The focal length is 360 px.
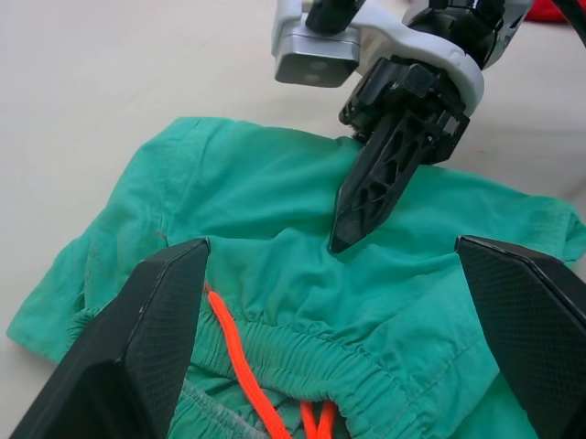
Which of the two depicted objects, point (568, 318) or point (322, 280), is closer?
point (568, 318)

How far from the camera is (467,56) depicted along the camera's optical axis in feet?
0.58

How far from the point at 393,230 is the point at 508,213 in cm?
6.5

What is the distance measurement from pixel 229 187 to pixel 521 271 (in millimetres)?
148

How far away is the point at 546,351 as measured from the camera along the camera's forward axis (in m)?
0.07

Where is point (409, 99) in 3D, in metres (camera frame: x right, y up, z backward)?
(0.058, 0.060, -0.179)

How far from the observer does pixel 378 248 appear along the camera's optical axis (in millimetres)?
184

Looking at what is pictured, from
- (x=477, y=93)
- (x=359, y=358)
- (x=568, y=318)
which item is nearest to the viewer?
(x=568, y=318)

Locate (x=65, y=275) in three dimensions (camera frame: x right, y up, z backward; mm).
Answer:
(-120, -30, -188)

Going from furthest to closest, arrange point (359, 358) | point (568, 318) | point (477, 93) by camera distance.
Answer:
point (477, 93) > point (359, 358) > point (568, 318)

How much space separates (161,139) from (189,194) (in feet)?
0.20

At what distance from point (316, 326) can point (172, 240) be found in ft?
0.27

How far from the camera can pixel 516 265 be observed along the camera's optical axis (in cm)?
7.4

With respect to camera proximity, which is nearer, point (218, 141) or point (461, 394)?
point (461, 394)

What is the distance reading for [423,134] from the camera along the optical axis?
0.609 feet

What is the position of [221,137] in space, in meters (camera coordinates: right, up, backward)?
(-0.045, 0.051, -0.225)

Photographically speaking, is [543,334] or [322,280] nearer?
[543,334]

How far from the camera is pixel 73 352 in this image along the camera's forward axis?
0.06m

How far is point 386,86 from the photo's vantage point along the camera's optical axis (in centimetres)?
17.9

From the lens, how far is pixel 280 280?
170 millimetres

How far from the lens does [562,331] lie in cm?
6.2

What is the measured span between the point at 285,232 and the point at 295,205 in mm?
18

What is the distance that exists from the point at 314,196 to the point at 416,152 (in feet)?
0.19
